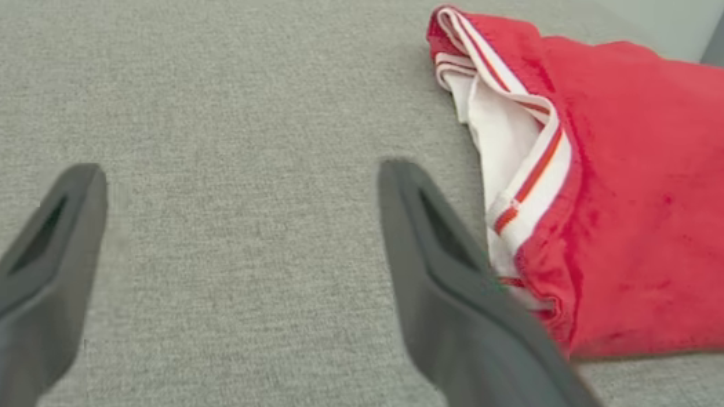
Camera distance of the spot at pixel (229, 177)? Measure in cm.

27.0

How far back from the lens is the spot at pixel (596, 286)? Measure in cm.

23.8

What's the depth to the spot at pixel (162, 375)? Measure in cm.

20.3

Which has the larger distance to the camera, the spot at pixel (586, 209) or the spot at pixel (381, 82)?

spot at pixel (381, 82)

Give the depth of the spot at pixel (352, 356) relative to the camera. Measure in cm.

22.3

